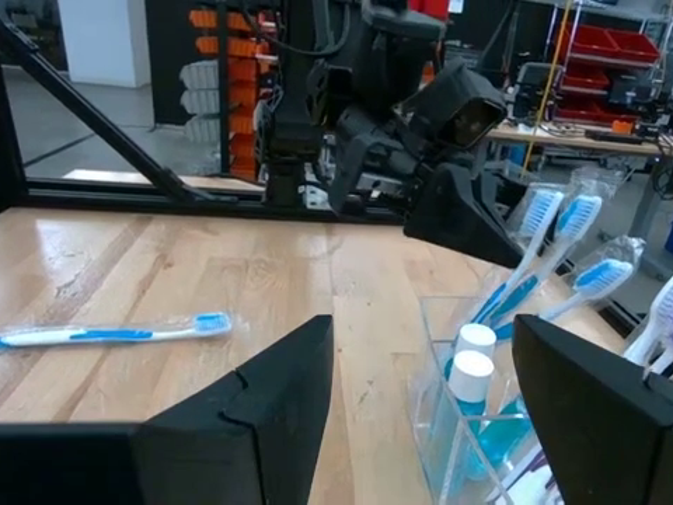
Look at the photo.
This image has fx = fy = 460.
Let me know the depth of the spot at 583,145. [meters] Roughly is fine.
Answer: ~2.2m
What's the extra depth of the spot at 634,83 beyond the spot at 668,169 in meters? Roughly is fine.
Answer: ~0.9m
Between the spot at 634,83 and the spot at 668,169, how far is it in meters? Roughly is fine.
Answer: ~1.3m
